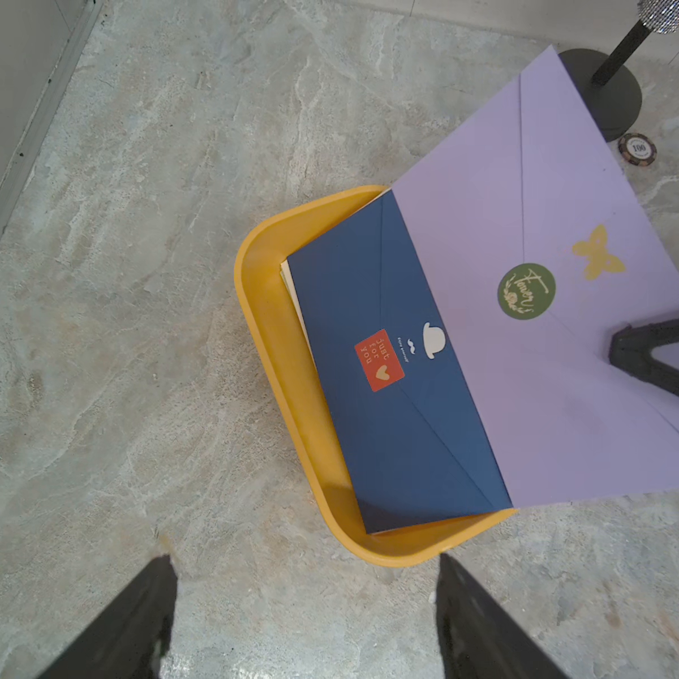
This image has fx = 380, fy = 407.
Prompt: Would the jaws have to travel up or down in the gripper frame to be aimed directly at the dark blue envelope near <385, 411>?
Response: Go down.

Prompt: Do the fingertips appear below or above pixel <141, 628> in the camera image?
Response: In the camera image, the fingertips are above pixel <141, 628>.

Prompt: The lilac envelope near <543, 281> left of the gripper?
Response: no

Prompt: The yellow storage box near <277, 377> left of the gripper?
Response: yes

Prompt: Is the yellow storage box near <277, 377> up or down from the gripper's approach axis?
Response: It's down.

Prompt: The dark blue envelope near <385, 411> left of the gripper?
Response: no

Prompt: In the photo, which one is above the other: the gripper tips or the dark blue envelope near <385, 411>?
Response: The dark blue envelope near <385, 411> appears above the gripper tips in the photo.

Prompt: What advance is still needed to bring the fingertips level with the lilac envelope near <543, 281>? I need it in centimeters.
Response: Around 15.3cm forward.

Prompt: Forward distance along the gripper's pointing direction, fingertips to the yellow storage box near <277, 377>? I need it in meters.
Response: Looks like 0.174m.

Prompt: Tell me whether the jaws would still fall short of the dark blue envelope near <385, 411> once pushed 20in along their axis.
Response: no

